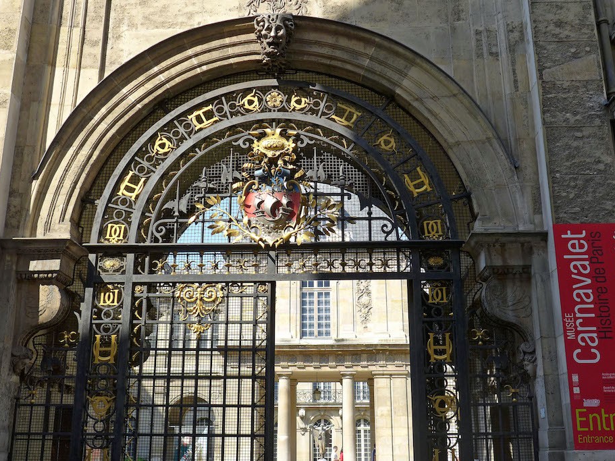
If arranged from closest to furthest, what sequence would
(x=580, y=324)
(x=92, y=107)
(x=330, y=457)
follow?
1. (x=580, y=324)
2. (x=92, y=107)
3. (x=330, y=457)

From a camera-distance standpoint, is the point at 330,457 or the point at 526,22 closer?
the point at 526,22

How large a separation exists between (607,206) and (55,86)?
7096 millimetres

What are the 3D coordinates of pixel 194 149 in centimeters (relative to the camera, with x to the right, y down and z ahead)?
(-151, -108, 1005)

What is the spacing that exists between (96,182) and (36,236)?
1.24m

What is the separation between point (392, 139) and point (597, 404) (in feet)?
13.5

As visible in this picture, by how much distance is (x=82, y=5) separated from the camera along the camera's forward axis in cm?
1030

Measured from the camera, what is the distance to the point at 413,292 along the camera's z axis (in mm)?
9337

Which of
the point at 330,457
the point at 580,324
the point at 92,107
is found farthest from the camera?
the point at 330,457

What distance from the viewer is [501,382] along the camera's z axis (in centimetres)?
896

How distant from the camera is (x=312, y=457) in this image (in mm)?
38813

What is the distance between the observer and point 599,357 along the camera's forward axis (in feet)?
26.7

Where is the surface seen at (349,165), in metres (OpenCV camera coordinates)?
(0.56, -0.87, 10.13)

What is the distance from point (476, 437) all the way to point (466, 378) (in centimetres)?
67

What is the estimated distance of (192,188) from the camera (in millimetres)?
10101

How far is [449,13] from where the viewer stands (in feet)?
33.0

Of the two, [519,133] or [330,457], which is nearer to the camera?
[519,133]

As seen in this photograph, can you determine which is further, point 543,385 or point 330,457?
point 330,457

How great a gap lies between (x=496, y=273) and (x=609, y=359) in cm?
159

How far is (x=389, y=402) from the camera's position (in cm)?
2561

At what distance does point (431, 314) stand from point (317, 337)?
69.3ft

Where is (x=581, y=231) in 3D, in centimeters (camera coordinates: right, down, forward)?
(312, 1, 858)

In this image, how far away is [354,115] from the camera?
33.0ft
